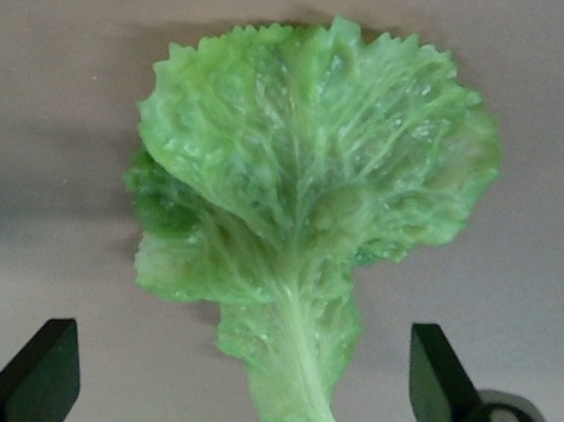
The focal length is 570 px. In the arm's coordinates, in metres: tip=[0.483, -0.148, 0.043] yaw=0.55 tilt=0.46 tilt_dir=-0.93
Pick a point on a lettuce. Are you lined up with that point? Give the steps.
Lettuce: at (314, 151)
Spot straight below the gripper: (248, 271)
Error right in the image ≈ 0.021 m
Error up in the image ≈ 0.044 m
Image right, in the arm's axes = (cos(yaw), sin(yaw)) = (cos(0.55), sin(0.55)) = (0.853, 0.523)
Image up, in the arm's axes = (-sin(yaw), cos(yaw)) = (-0.523, 0.853)
Move = error right × image right + error up × image up = 0.021 × (0.853, 0.523) + 0.044 × (-0.523, 0.853) = (-0.005, 0.049) m
New position = tip + move = (0.483, -0.148) + (-0.005, 0.049) = (0.478, -0.099) m
Length of the move = √((-0.005)² + 0.049²) = 0.049 m
Lined up (within 0.02 m)? 0.049 ≥ 0.02, so no
